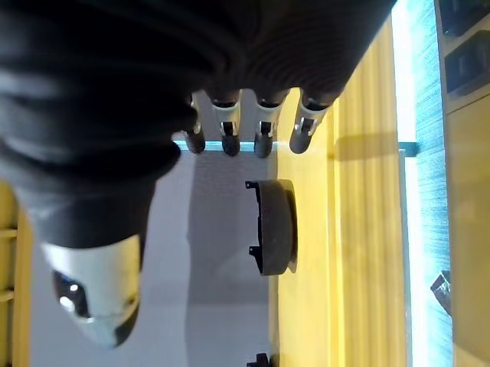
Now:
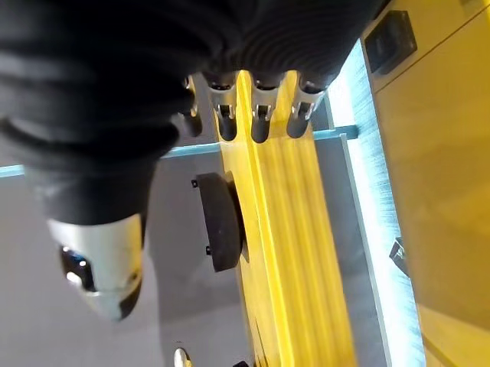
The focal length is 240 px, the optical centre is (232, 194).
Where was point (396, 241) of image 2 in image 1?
[441, 274]
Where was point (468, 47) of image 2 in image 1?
out of view
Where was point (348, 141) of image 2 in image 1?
[406, 159]
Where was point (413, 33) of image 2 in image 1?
out of view
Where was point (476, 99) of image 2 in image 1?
out of view
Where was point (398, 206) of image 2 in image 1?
[453, 239]
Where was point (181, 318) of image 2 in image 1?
[207, 305]
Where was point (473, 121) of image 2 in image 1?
out of view
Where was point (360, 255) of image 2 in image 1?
hidden
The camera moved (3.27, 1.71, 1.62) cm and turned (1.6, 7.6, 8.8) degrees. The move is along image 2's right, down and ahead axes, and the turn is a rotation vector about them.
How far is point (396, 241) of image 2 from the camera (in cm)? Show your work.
In image 1: (441, 274)
Lens distortion: small
Without the rotation = (441, 274) rotated by (-1.6, -7.6, -8.8) degrees = (401, 245)
Parallax in x = 401 - 396 = 5 px, too small to triangulate
Depth by eye ≈ 75.6 cm
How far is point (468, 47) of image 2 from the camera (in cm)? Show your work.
In image 1: out of view, so can't triangulate
Depth by eye ≈ 41.6 cm
